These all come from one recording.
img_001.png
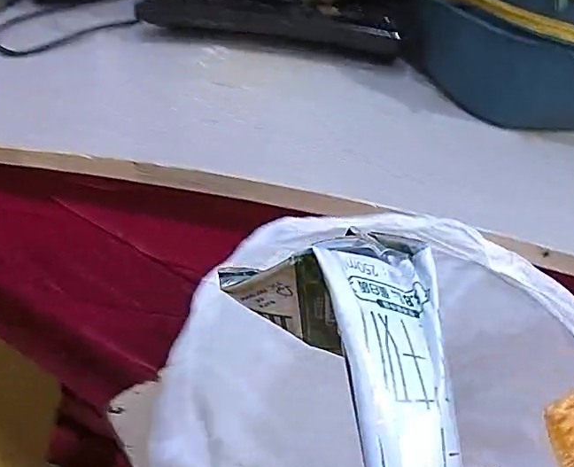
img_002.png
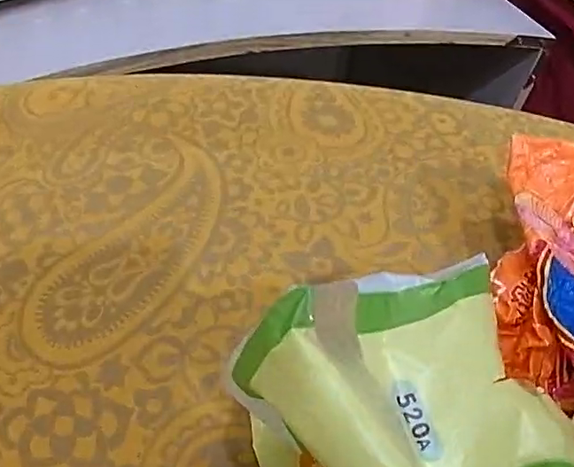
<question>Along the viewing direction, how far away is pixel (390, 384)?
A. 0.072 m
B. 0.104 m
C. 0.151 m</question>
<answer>B. 0.104 m</answer>
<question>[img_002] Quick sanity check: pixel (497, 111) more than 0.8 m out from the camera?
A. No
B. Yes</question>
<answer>A. No</answer>
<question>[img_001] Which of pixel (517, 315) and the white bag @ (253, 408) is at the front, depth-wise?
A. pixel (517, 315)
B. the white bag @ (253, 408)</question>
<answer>B. the white bag @ (253, 408)</answer>
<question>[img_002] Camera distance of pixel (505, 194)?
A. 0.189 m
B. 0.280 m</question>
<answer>B. 0.280 m</answer>
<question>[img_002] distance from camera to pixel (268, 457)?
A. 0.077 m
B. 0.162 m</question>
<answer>B. 0.162 m</answer>
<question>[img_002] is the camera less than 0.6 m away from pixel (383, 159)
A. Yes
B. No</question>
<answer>A. Yes</answer>
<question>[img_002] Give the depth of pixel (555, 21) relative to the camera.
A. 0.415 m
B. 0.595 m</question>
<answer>B. 0.595 m</answer>
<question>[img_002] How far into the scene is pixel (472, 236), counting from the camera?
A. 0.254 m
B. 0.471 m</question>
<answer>A. 0.254 m</answer>
